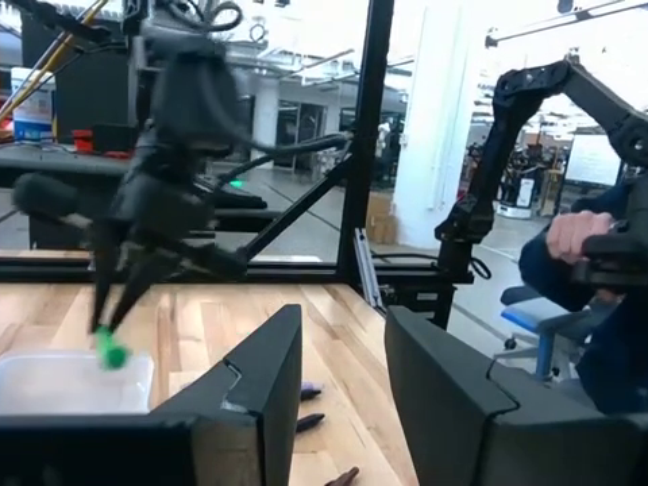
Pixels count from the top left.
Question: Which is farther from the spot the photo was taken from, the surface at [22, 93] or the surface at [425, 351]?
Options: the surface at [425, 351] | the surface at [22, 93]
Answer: the surface at [22, 93]

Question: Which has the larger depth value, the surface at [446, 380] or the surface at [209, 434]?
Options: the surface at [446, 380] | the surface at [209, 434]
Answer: the surface at [446, 380]

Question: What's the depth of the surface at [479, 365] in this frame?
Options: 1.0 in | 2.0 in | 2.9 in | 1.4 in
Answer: 2.9 in

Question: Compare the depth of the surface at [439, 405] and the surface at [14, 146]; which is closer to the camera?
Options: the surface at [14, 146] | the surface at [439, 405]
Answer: the surface at [439, 405]

